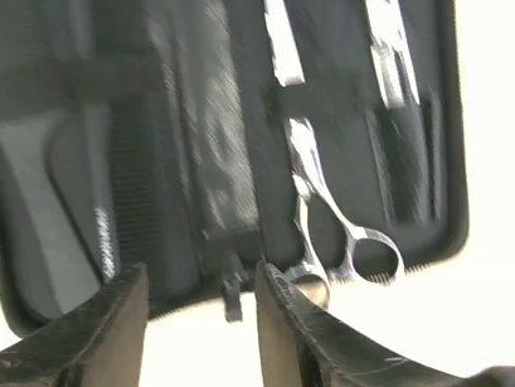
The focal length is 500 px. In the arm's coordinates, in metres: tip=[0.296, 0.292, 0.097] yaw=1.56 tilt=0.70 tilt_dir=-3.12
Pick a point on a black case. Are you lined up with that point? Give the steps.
Black case: at (97, 42)
Where the gripper would land if it went straight down: (205, 224)
Offset right in the picture ≈ -0.044 m
Offset up in the picture ≈ 0.078 m
Picture right, in the arm's axes = (cos(yaw), sin(yaw)) = (cos(1.56), sin(1.56)) = (0.011, 1.000)
Picture up, in the arm's axes = (-sin(yaw), cos(yaw)) = (-1.000, 0.011)
Move = offset right · picture right + offset up · picture up = -0.044 · (0.011, 1.000) + 0.078 · (-1.000, 0.011) = (-0.078, -0.043) m
Goal = tip + move = (0.296, 0.292) + (-0.078, -0.043) = (0.218, 0.249) m
Distance to move = √((-0.078)² + (-0.043)²) = 0.089 m
Lined up (within 0.02 m)? 0.089 ≥ 0.02, so no
